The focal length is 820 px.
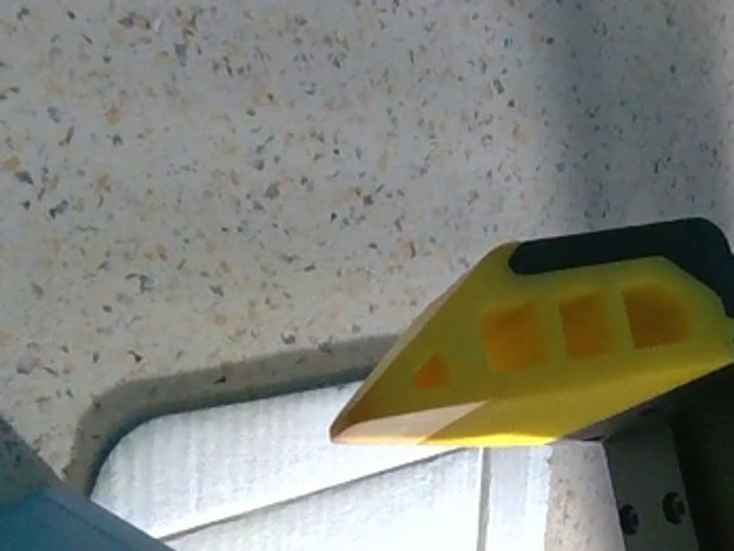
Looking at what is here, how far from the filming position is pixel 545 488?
0.927 feet

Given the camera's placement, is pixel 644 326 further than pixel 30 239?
No

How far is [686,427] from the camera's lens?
162mm

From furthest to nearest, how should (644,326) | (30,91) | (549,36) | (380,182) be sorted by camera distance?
(549,36), (380,182), (30,91), (644,326)

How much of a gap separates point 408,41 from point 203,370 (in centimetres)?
9.8

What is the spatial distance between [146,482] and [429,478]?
9.1cm

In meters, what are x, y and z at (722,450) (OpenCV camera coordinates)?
(0.070, 0.034, 0.153)

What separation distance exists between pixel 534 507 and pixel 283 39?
0.178 metres

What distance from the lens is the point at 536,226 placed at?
0.852ft

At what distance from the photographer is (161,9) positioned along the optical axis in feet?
0.557

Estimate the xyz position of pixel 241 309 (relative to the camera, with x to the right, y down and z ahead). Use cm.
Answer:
(-2.8, 0.8, 19.0)

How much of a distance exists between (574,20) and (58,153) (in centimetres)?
16.9

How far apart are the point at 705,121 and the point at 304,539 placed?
0.233 metres

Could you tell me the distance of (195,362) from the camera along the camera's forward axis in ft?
0.602

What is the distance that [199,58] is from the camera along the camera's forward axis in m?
0.176

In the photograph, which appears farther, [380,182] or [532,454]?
[532,454]

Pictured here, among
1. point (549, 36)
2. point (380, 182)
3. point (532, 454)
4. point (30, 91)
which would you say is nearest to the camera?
point (30, 91)

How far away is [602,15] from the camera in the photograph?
0.269 metres

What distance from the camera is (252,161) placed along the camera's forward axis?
18.7 centimetres

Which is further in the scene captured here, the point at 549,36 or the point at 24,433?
the point at 549,36

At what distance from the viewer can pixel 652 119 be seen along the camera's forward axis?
0.299m

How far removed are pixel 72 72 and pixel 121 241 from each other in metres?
0.033

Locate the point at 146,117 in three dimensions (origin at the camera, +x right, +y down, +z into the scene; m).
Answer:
(-0.043, -0.031, 0.170)
